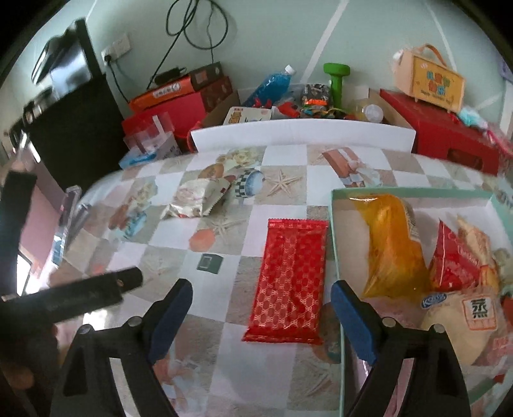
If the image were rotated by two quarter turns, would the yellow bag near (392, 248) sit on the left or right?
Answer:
Left.
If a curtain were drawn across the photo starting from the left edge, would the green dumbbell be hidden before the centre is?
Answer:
No.
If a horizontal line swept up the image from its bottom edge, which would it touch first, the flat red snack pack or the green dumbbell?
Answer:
The flat red snack pack.
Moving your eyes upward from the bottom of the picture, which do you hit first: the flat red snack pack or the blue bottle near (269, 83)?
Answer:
The flat red snack pack.
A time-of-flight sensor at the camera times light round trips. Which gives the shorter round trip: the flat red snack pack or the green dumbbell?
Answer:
The flat red snack pack.
